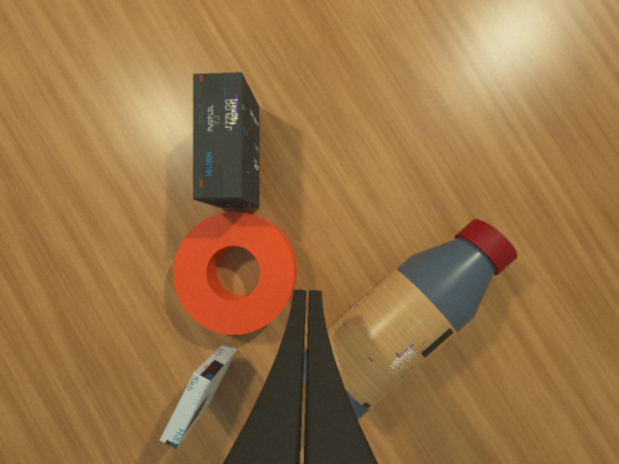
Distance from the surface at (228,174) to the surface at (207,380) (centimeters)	10.2
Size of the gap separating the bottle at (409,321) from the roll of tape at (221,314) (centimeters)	2.5
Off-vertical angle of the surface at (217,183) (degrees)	90
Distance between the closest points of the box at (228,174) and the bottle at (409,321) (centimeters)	8.2
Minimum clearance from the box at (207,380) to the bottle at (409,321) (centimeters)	4.0
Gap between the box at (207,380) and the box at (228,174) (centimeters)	8.6
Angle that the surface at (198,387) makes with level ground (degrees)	1
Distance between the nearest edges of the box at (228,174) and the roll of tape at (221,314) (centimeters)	0.4
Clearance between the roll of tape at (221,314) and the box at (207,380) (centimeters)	1.1
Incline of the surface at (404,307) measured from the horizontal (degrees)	26
